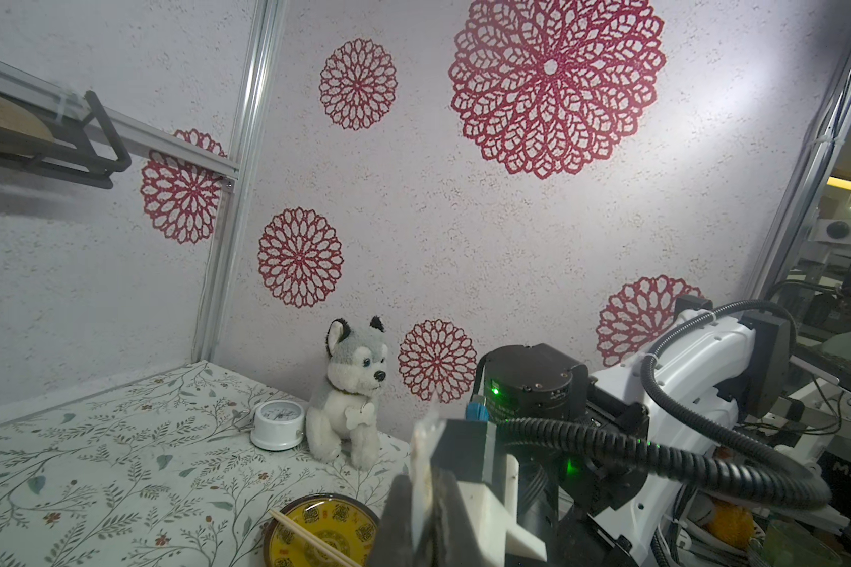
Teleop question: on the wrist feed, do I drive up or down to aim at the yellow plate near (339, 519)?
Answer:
Down, in its own frame.
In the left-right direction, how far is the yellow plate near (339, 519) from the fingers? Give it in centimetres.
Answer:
Roughly 12.1 cm to the left for the yellow plate near (339, 519).
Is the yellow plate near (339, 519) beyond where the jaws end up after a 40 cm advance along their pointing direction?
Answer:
No
